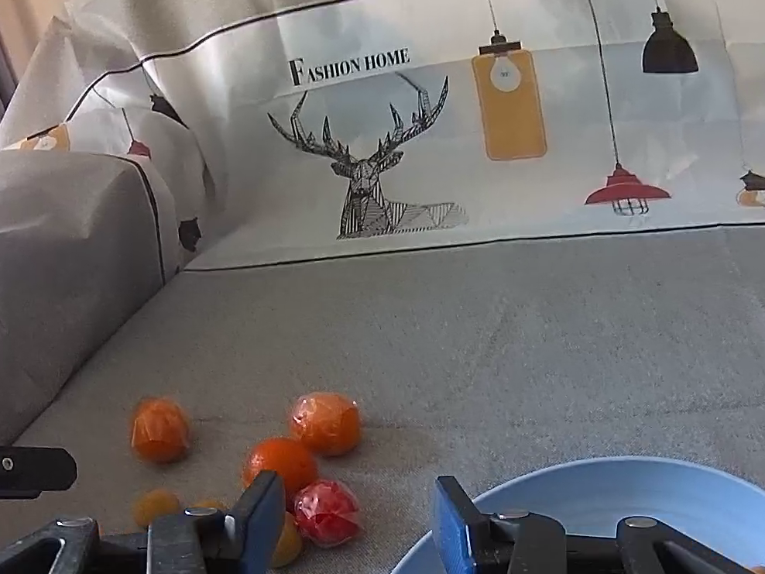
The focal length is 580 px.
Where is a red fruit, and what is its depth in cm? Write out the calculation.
Pixel: (327, 511)
Endpoints: (315, 481), (338, 545)
Apparent size = sqrt((338 - 315)**2 + (545 - 481)**2) = 68 px
Physical size ~ 3.2 cm
Distance = focal length * physical size / apparent size = 580 * 3.2 / 68 = 27.3 cm
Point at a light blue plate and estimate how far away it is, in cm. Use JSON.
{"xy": [635, 489], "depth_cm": 22.9}
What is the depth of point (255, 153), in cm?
59.9
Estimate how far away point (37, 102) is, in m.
0.61
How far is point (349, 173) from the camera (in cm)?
57.7
